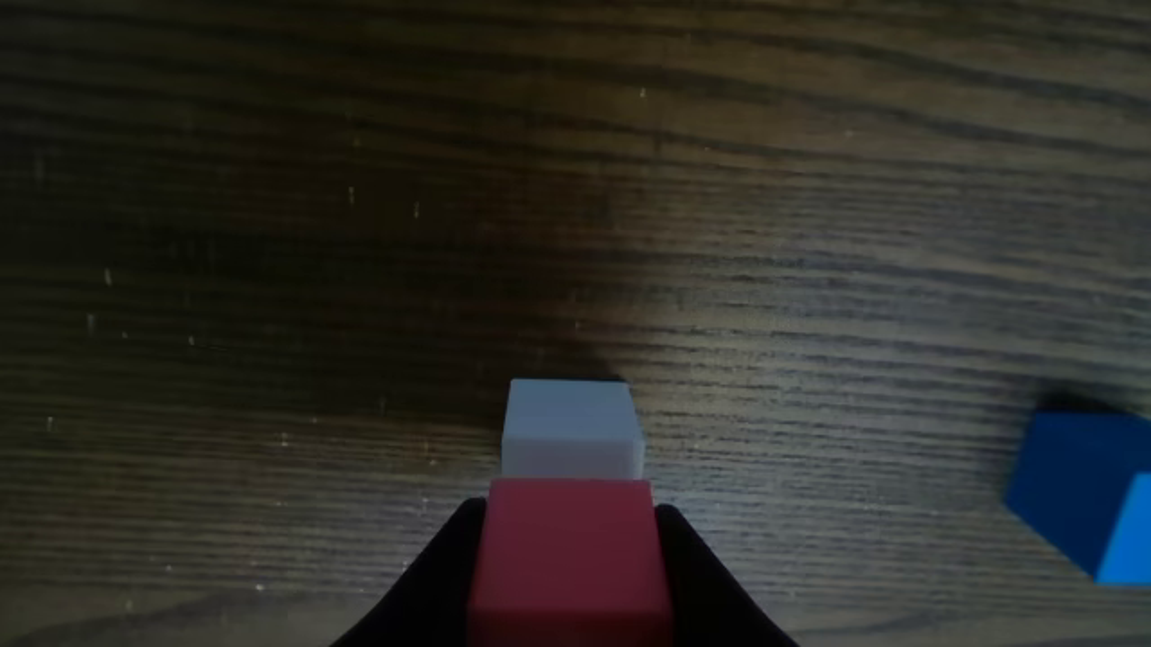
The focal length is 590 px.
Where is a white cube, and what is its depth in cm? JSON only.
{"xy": [574, 428], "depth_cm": 11.3}
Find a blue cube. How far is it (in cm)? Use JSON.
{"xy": [1085, 514], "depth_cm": 12.0}
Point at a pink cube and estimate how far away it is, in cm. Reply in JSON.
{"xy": [567, 579], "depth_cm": 7.4}
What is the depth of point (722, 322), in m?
0.126
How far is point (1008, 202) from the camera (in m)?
0.120
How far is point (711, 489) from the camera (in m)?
0.138
